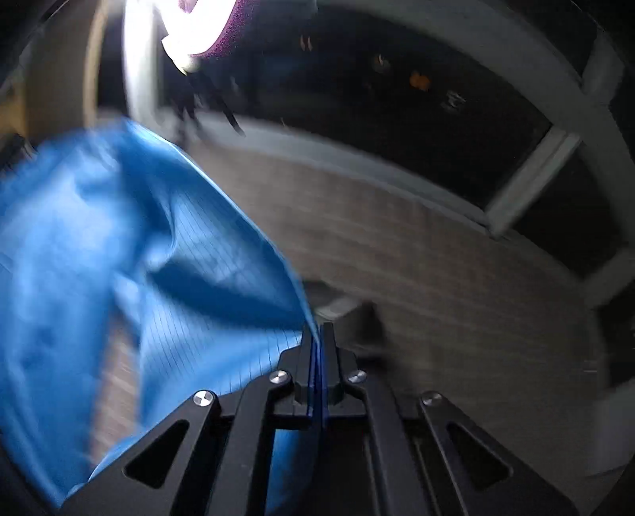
Which one is more distant from the lens: pixel 288,226 or pixel 351,382?

Pixel 288,226.

At what distance from the camera does pixel 276,238 appear?

About 32.5 cm.

What depth would a depth sensor at the camera report for pixel 243,164?

About 39.3 cm.

